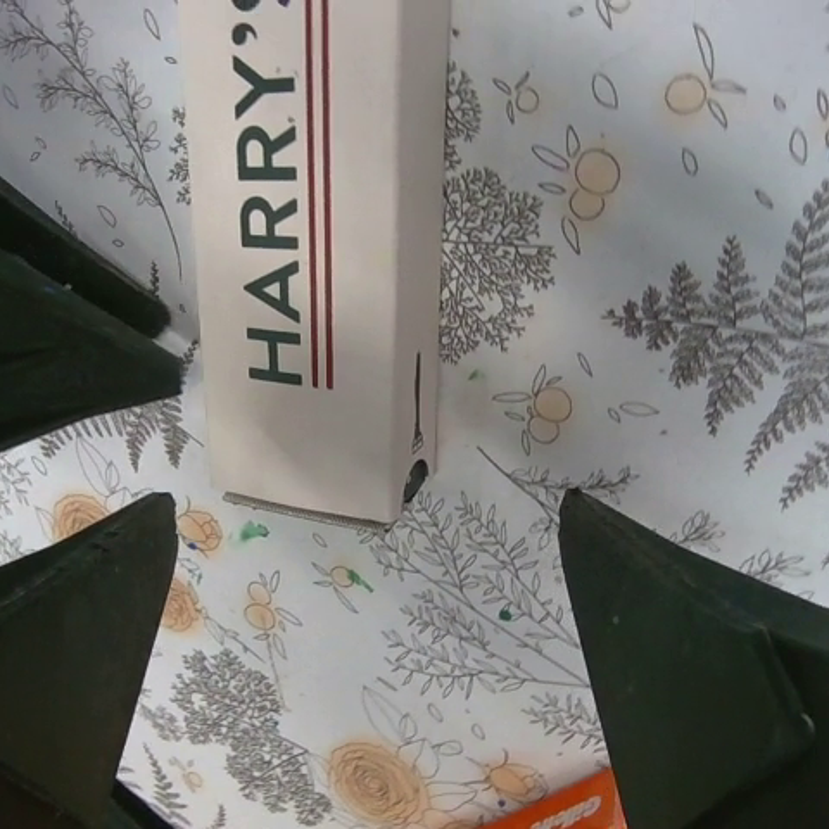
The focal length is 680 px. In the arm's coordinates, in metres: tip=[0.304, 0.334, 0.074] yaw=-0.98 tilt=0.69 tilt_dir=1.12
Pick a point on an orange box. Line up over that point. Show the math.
Orange box: at (598, 798)
Where the gripper would land: (415, 463)
Offset right in the image ~ 0.054 m
Offset up in the image ~ -0.106 m
Image right, in the arm's axes = (cos(yaw), sin(yaw)) = (cos(-0.98), sin(-0.98)) = (0.557, -0.830)
Image up, in the arm's axes = (-sin(yaw), cos(yaw)) = (0.830, 0.557)
Move = offset right * image right + offset up * image up = 0.054 * (0.557, -0.830) + (-0.106) * (0.830, 0.557) = (-0.058, -0.104) m
Goal = tip + move = (0.304, 0.334) + (-0.058, -0.104) = (0.246, 0.230) m
Length of the move = sqrt((-0.058)**2 + (-0.104)**2) = 0.119 m
Lined up before moving (within 0.02 m)? 0.119 >= 0.02, so no
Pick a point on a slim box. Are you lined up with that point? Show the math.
Slim box: at (316, 95)
Where the gripper would land: (415, 463)
Offset right in the image ~ -0.019 m
Offset up in the image ~ 0.088 m
Image right, in the arm's axes = (cos(yaw), sin(yaw)) = (cos(-0.98), sin(-0.98)) = (0.557, -0.830)
Image up, in the arm's axes = (-sin(yaw), cos(yaw)) = (0.830, 0.557)
Move = offset right * image right + offset up * image up = -0.019 * (0.557, -0.830) + 0.088 * (0.830, 0.557) = (0.062, 0.065) m
Goal = tip + move = (0.304, 0.334) + (0.062, 0.065) = (0.366, 0.399) m
Length of the move = sqrt(0.062**2 + 0.065**2) = 0.090 m
Lined up (within 0.02 m)? 0.090 >= 0.02, so no
